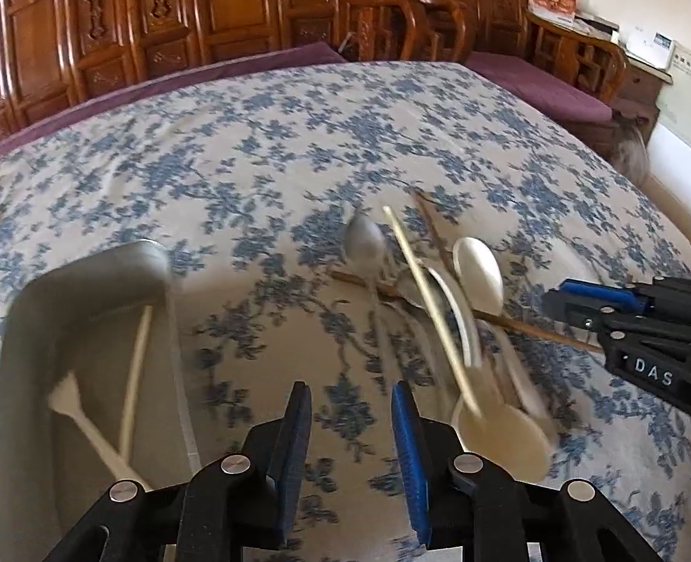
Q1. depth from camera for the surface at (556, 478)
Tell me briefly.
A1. The depth is 164 millimetres.

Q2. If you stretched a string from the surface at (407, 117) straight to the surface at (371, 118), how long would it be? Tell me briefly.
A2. I'd say 48 millimetres.

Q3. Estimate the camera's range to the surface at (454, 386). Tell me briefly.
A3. About 205 millimetres.

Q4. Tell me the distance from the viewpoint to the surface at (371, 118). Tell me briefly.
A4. About 439 millimetres from the camera.

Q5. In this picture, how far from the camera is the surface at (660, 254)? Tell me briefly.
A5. It's about 296 millimetres away.

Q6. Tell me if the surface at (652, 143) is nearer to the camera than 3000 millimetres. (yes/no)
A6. yes

